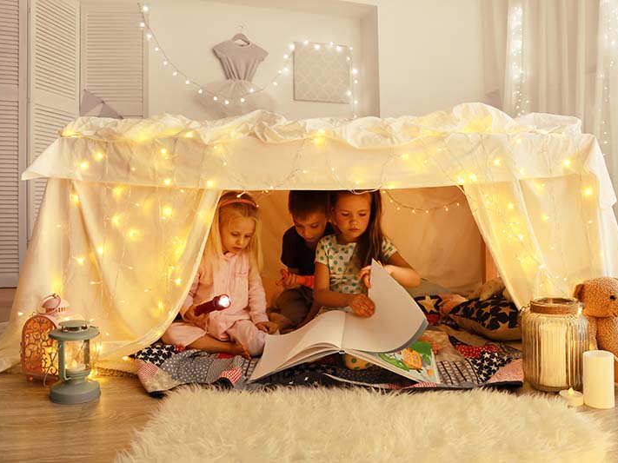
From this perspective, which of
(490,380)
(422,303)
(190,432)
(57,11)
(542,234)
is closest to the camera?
(190,432)

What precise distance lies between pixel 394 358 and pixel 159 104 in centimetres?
319

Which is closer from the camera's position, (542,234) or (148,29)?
(542,234)

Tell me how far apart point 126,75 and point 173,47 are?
0.40m

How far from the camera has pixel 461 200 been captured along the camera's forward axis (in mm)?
2230

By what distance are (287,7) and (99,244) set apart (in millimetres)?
3212

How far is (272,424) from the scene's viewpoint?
1055 mm

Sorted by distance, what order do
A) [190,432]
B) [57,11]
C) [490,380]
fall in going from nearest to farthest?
[190,432], [490,380], [57,11]

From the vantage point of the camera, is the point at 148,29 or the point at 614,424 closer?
the point at 614,424

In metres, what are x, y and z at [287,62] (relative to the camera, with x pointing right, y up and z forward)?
(-0.17, 1.32, 4.19)

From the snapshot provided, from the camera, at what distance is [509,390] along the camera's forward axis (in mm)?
1298

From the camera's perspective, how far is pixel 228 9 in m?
4.10

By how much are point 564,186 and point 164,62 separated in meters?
3.18

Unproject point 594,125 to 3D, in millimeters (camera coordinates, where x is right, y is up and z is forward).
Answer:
(1620, 601, 3048)

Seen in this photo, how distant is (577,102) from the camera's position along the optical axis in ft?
10.4

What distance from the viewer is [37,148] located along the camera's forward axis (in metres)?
3.54

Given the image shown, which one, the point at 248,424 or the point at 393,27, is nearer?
the point at 248,424

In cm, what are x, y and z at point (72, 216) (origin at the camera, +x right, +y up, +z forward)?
(-68, 4, 154)

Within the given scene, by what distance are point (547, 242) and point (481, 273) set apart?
2.43ft

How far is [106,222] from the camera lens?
155 centimetres

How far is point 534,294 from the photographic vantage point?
1.53m

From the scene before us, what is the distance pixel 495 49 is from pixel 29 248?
12.1 ft

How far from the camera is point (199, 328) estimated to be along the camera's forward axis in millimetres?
1618
